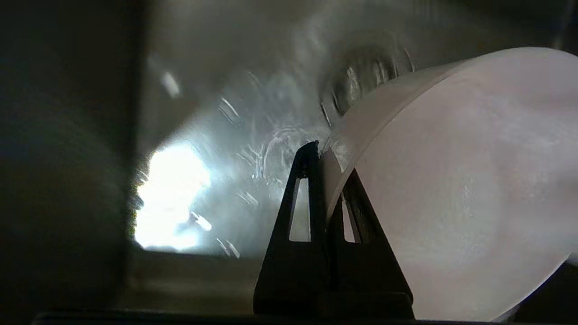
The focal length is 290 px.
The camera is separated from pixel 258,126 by 329 millimetres.
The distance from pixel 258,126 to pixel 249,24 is 106 millimetres.
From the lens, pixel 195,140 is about 316 millimetres away.
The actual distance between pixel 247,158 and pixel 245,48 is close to 118 millimetres.
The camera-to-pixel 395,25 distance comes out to 335 millimetres.
